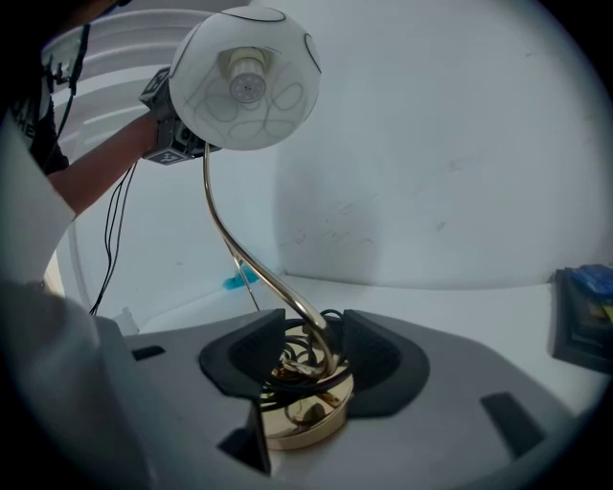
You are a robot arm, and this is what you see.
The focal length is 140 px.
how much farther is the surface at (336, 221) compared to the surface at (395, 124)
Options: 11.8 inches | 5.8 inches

5.8 inches

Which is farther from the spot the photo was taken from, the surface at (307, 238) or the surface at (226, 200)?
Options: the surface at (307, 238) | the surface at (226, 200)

the surface at (226, 200)

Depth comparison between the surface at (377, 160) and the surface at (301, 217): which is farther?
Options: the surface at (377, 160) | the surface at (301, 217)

the surface at (301, 217)

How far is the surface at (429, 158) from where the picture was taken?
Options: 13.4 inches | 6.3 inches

6.3 inches

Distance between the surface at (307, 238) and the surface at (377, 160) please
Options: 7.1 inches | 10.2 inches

10.2 inches

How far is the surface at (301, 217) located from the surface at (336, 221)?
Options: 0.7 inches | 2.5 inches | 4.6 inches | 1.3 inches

4.6 inches

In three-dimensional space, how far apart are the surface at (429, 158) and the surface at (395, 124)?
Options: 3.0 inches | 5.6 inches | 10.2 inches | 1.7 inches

3.0 inches

